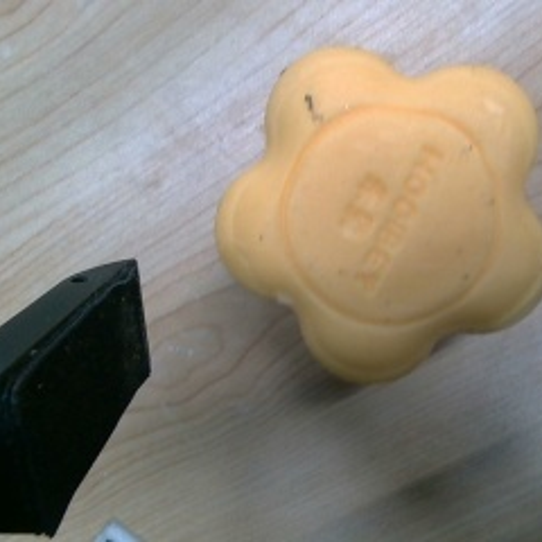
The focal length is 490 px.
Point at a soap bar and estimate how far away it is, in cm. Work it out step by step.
Pixel: (380, 231)
Endpoints: (217, 216), (536, 216)
Size in the image = 536 − 217 = 319 px
True size ≈ 5.8 cm
Depth = focal length × true size / size in the image = 490 × 5.8 / 319 = 8.9 cm
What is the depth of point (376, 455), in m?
0.129
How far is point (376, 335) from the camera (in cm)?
8.9
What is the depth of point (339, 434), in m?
0.129
